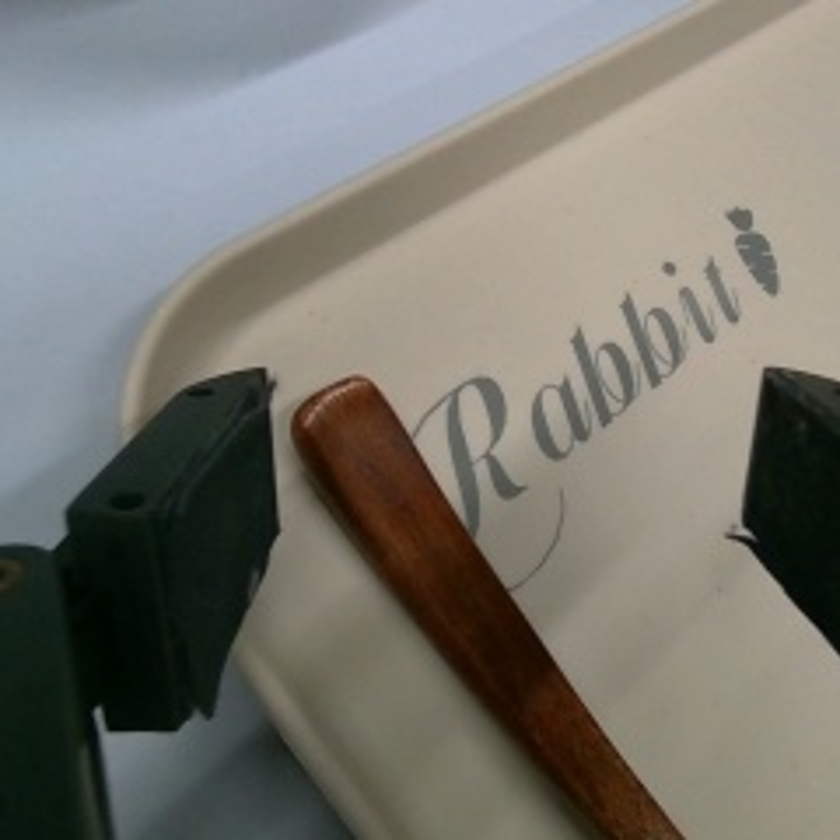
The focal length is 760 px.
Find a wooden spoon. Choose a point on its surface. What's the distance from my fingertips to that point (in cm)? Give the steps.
Where the fingertips would meet: pixel (529, 433), depth ≈ 11.2 cm
Wooden spoon: pixel (383, 495), depth ≈ 11.5 cm
Ahead = object depth − fingertip depth = 11.5 − 11.2 = 0.3 cm
Right of the fingertips ≈ -2.2 cm
Down from the fingertips ≈ 0.9 cm
Total distance = √(ahead² + right² + down²) = √(0.3² + (-2.2)² + 0.9²) = 2.4 cm
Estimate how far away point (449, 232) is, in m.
0.138
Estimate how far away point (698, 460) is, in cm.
13.6
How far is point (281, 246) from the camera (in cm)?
11.9
